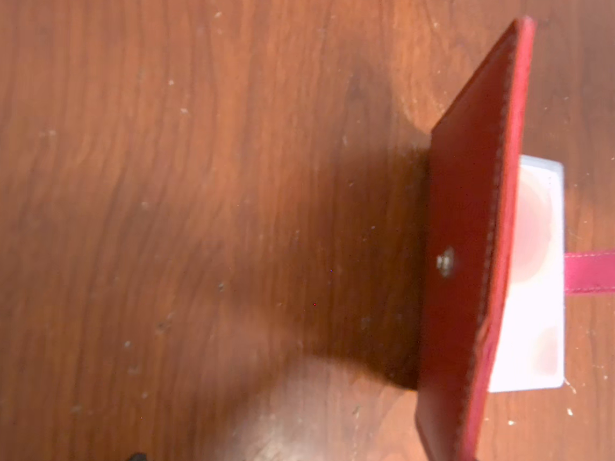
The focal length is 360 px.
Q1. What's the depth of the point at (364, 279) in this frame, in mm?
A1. 135 mm

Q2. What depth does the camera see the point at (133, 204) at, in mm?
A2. 102 mm

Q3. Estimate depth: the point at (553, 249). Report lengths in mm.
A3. 154 mm

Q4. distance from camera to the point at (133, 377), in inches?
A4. 3.8 in

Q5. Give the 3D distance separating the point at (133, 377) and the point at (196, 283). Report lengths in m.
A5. 0.030 m

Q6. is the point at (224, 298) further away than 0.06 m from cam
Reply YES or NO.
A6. YES

